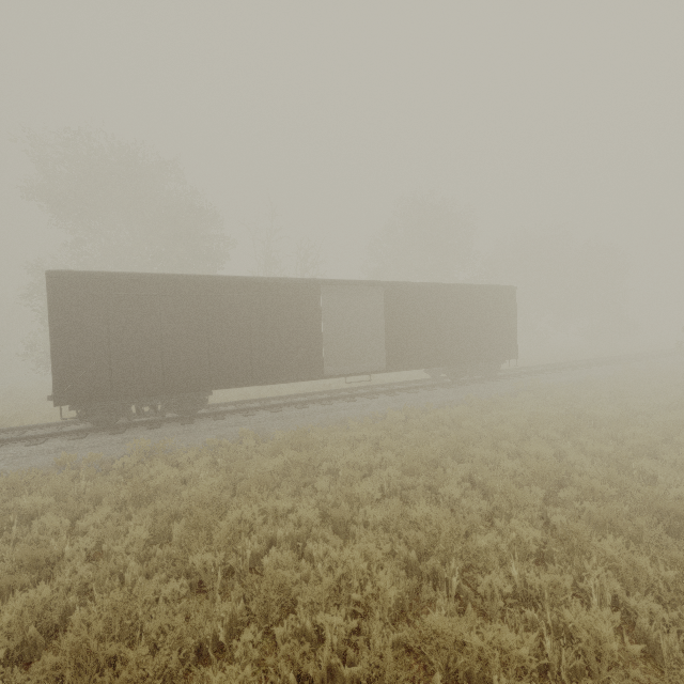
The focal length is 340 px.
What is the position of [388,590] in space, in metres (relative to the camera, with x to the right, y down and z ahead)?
(0.53, 2.83, 3.89)

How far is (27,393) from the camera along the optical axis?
21906 mm

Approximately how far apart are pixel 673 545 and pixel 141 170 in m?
32.0

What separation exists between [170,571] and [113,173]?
26.1m

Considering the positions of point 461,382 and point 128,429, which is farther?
point 461,382

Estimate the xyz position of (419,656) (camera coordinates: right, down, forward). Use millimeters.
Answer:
(837, 3401, 3695)

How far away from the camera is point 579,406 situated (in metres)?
13.1

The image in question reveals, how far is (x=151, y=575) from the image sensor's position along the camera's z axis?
16.2ft

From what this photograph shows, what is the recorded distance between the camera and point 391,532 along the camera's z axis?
5.84 m

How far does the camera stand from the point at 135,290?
10078 mm

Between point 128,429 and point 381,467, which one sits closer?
point 381,467

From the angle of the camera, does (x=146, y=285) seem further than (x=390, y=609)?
Yes

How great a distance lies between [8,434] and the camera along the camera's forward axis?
35.2 ft

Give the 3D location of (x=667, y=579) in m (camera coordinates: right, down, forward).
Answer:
(3.99, 2.91, 4.19)

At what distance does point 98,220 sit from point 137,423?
20219mm

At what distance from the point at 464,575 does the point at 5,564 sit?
6532mm

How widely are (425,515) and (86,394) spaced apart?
9533mm

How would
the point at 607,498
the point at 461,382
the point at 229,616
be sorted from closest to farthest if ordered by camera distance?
the point at 229,616, the point at 607,498, the point at 461,382

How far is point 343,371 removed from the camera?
544 inches

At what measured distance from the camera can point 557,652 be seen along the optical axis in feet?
11.0

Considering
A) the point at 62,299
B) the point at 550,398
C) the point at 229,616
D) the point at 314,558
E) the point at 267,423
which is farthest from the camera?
the point at 550,398

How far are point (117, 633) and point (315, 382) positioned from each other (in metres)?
19.2
